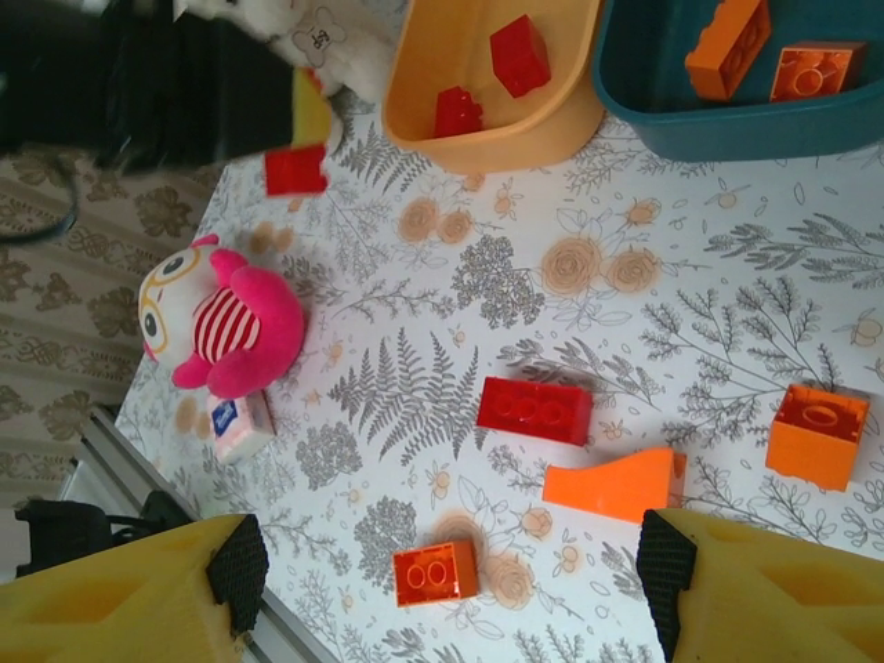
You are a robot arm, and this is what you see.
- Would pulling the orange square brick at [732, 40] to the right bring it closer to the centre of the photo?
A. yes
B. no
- B. no
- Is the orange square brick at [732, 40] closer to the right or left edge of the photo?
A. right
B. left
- A. right
